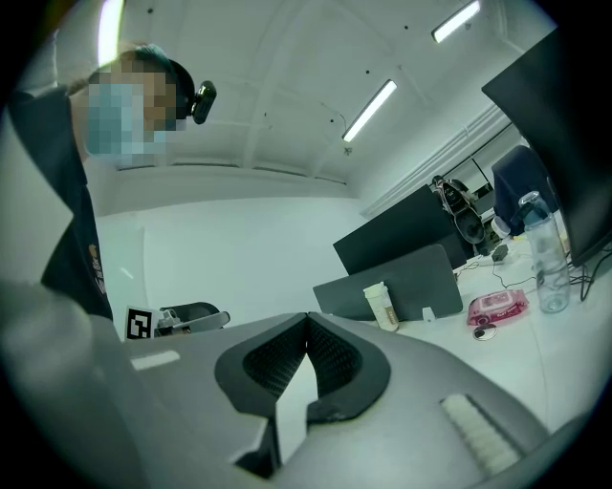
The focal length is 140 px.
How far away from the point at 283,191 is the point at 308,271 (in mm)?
1616

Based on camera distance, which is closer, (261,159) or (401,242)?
(401,242)

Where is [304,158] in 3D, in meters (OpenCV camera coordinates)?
(-0.085, -1.879, 2.988)

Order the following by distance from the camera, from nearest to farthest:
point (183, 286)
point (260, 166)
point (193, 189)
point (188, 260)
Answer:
point (183, 286), point (188, 260), point (193, 189), point (260, 166)

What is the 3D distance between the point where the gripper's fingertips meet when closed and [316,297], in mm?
915

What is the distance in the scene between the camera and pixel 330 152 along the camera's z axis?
276.5 centimetres

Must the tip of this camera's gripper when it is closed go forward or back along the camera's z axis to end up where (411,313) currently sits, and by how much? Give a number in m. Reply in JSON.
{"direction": "forward", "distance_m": 0.331}

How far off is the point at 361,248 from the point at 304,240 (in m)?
1.579

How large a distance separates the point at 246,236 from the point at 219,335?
2026mm

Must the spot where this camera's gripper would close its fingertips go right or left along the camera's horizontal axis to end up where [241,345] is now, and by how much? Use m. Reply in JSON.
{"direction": "left", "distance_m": 0.026}

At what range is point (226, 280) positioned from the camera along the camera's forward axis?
154.2cm

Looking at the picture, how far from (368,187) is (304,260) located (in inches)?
99.46

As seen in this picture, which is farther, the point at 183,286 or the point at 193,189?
the point at 193,189

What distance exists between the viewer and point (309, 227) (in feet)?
8.121

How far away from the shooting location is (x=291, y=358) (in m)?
0.082

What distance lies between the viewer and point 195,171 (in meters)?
2.043

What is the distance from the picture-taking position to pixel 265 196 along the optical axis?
2428 millimetres

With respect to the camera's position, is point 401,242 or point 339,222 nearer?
point 401,242

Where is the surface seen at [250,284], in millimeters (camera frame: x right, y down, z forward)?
(-705, 519, 1640)

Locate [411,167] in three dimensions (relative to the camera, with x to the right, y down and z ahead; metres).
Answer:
(2.046, -1.464, 2.320)

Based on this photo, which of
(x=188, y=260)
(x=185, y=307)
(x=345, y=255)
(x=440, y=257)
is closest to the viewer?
(x=440, y=257)

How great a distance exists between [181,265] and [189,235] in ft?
1.377

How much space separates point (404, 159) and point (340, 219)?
1.839 metres

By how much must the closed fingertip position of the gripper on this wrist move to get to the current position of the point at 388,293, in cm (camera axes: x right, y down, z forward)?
(32.5, 15.5, 40.4)

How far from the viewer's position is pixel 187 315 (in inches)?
20.10

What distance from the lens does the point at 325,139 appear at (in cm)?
261.6

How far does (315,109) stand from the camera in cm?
193.3
